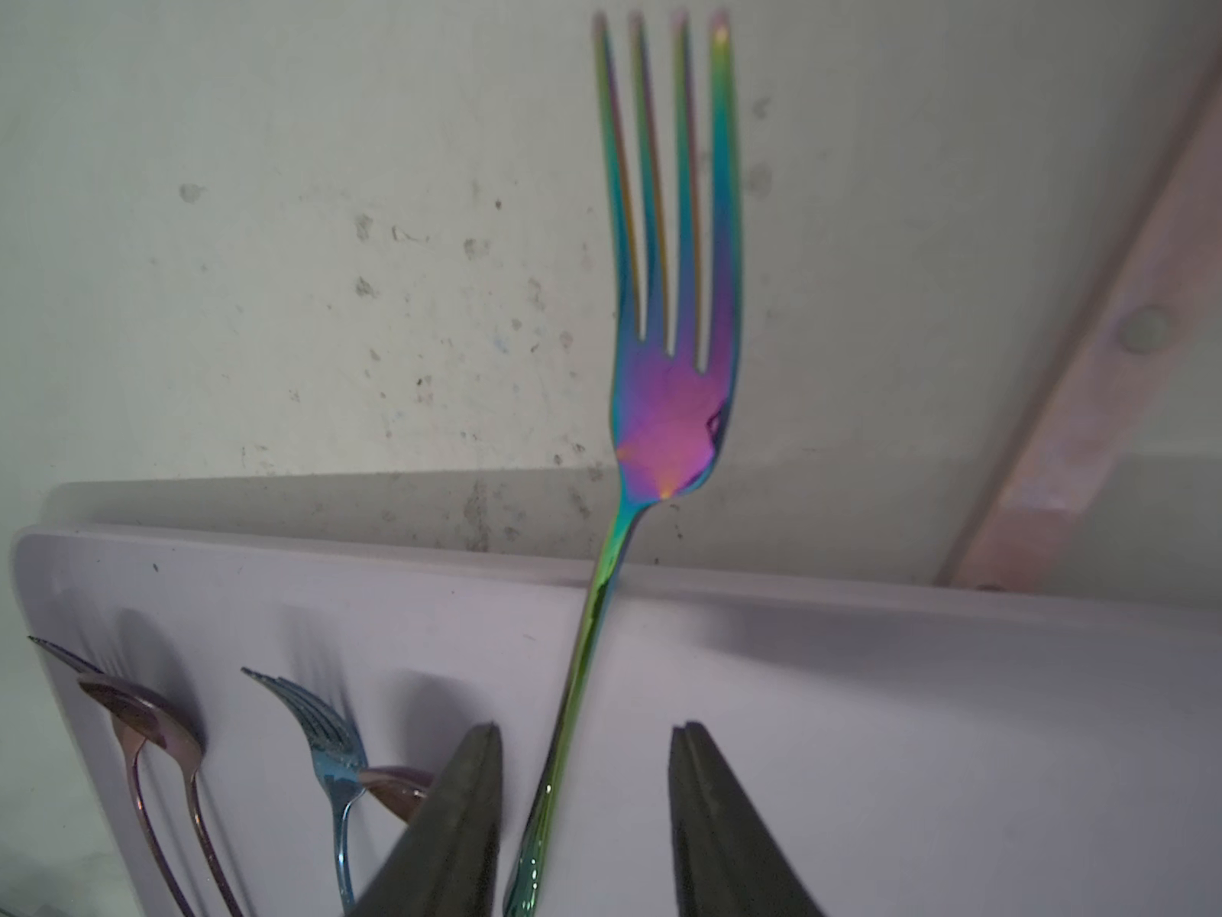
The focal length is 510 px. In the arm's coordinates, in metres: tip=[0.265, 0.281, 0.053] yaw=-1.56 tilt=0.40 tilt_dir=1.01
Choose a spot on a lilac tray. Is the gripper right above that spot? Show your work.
Lilac tray: pixel (984, 713)
Spot straight below the gripper: (638, 656)
Offset right in the picture ≈ 0.069 m
Offset up in the picture ≈ 0.003 m
Picture right, in the arm's axes = (cos(yaw), sin(yaw)) = (cos(-1.56), sin(-1.56)) = (0.011, -1.000)
Picture up, in the arm's axes = (-sin(yaw), cos(yaw)) = (1.000, 0.011)
Move = offset right × picture right + offset up × picture up = 0.069 × (0.011, -1.000) + 0.003 × (1.000, 0.011) = (0.004, -0.069) m
Goal = tip + move = (0.265, 0.281) + (0.004, -0.069) = (0.269, 0.212) m
Distance to move = √(0.004² + (-0.069)²) = 0.069 m
Lined up (within 0.02 m)? 0.069 ≥ 0.02, so no
